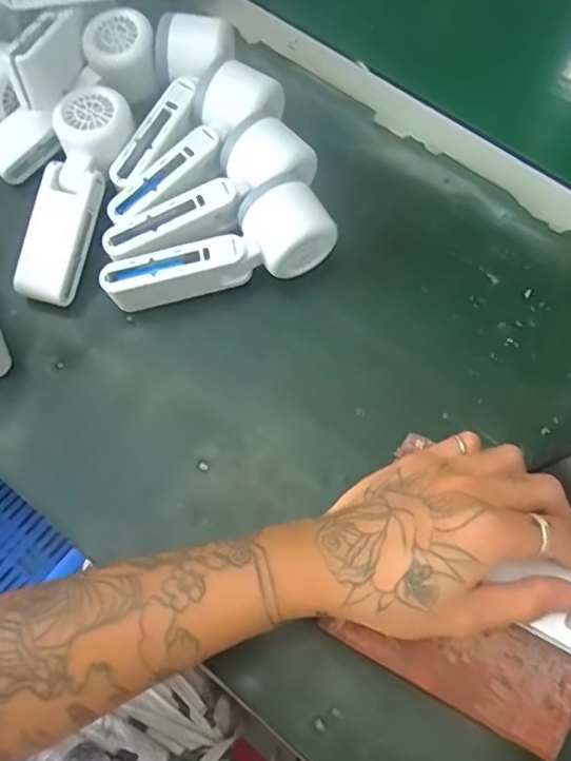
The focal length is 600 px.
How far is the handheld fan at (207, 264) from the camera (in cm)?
43.2
